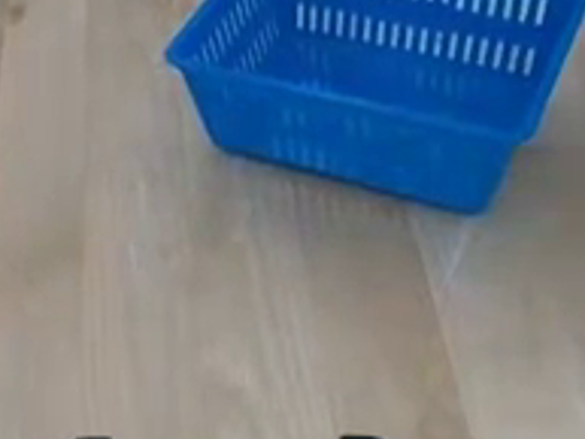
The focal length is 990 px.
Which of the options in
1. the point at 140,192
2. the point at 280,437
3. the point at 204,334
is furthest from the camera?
the point at 140,192

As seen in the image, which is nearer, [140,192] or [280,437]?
[280,437]

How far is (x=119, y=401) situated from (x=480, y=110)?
0.22 meters

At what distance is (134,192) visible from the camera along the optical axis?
1.448 feet

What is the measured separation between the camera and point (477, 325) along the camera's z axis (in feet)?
1.27

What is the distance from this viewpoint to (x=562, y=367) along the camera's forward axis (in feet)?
1.22

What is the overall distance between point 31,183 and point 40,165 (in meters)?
0.01

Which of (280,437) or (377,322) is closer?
(280,437)

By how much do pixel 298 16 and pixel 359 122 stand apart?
0.12 metres

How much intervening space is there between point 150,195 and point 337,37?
131mm

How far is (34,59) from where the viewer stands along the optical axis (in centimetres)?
51.2

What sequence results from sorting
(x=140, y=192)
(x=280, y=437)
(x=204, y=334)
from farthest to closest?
(x=140, y=192) > (x=204, y=334) > (x=280, y=437)

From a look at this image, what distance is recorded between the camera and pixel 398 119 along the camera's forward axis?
0.39m

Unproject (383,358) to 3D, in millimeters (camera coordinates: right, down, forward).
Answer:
(33, 53, 376)

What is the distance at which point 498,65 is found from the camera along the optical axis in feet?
1.58

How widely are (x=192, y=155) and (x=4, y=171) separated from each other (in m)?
0.09

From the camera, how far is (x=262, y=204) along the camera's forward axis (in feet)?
1.42

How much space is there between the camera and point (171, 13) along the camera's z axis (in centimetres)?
53.5

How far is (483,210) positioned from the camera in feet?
1.38

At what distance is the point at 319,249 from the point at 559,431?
11.8 centimetres

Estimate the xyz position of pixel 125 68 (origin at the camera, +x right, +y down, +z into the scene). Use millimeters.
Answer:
(-86, -77, 503)

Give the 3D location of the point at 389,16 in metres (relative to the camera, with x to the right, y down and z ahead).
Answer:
(0.043, -0.095, 0.487)
